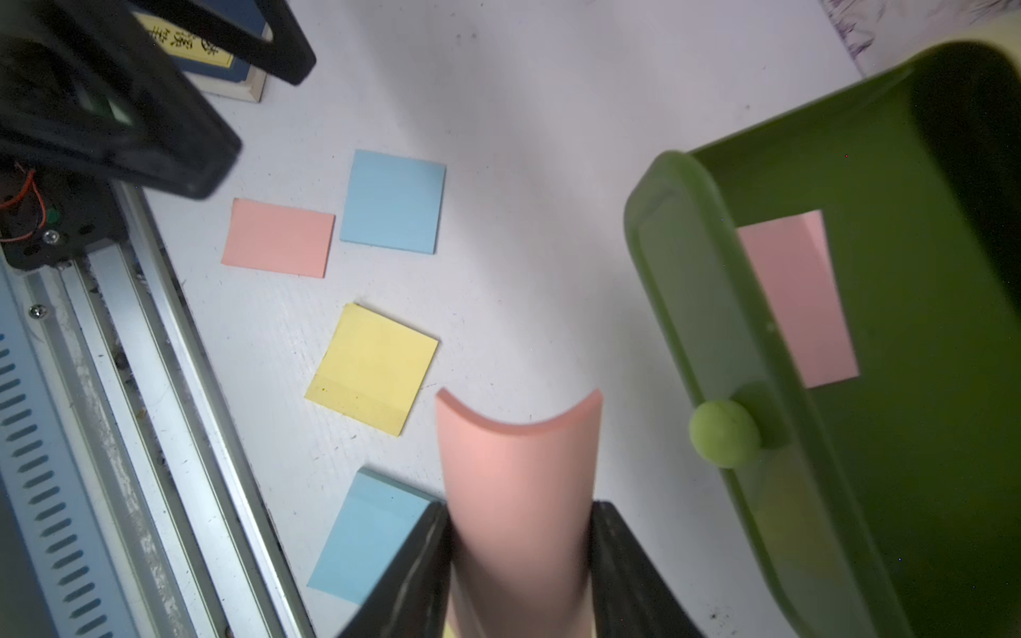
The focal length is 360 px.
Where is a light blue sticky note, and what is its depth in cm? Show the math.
Position in the image: (395, 189)
Opposite edges: (347, 194), (439, 209)
Apparent size = sqrt((439 - 347)**2 + (209 - 194)**2) = 93 px
Actual size ~ 7.7 cm
Depth = focal length * actual size / apparent size = 360 * 7.7 / 93 = 29.8 cm
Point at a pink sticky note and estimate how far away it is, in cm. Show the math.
Position in the image: (278, 237)
Opposite edges: (228, 230), (328, 248)
Apparent size = sqrt((328 - 228)**2 + (248 - 230)**2) = 102 px
Actual size ~ 7.8 cm
Depth = focal length * actual size / apparent size = 360 * 7.8 / 102 = 27.5 cm
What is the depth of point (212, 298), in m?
0.28
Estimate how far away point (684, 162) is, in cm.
12.8
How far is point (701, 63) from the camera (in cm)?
37.2
